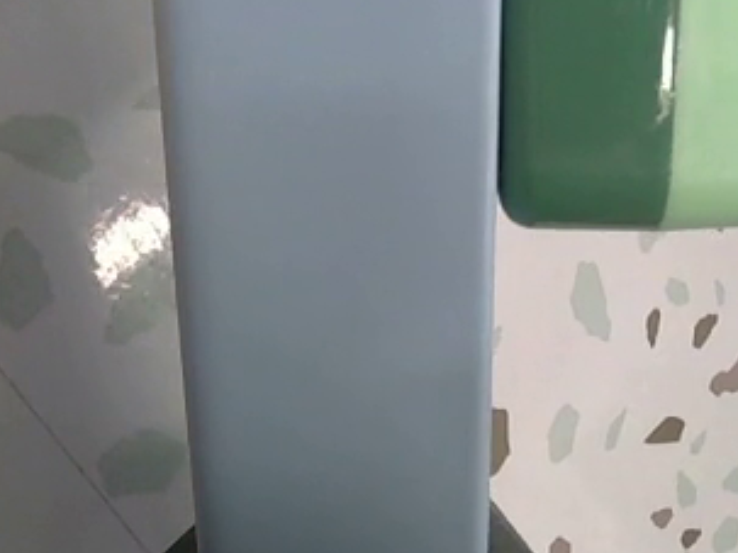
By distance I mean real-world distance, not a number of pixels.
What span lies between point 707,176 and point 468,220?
0.065 feet

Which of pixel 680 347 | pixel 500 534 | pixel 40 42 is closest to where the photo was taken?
pixel 500 534

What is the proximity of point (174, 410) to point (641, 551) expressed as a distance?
5.96 inches

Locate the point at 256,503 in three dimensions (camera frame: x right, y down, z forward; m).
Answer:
(-0.009, 0.019, 0.080)

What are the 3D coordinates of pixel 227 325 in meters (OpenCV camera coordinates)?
(-0.011, 0.004, 0.076)

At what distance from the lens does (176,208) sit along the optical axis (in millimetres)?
75

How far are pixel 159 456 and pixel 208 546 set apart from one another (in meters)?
0.080

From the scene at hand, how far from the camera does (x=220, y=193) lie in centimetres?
7.4

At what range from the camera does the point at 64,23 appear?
145 millimetres

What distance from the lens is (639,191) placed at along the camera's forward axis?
0.077 metres

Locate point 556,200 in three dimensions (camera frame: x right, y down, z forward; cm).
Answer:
(1.6, -0.6, 7.9)

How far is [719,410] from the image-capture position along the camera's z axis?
0.272 metres

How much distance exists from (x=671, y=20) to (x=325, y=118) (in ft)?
0.090

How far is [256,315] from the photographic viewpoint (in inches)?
2.99

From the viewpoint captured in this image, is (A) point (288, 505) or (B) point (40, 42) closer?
(A) point (288, 505)

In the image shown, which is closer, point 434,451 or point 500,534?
point 434,451

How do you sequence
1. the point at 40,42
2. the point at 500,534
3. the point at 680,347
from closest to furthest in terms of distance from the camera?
the point at 500,534, the point at 40,42, the point at 680,347

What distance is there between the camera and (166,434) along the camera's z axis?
0.525ft

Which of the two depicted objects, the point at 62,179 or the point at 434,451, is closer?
the point at 434,451

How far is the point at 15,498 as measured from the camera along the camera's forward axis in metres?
0.145

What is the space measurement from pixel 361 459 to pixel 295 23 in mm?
35

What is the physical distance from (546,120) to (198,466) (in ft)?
0.133

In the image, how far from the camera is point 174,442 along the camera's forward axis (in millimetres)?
161
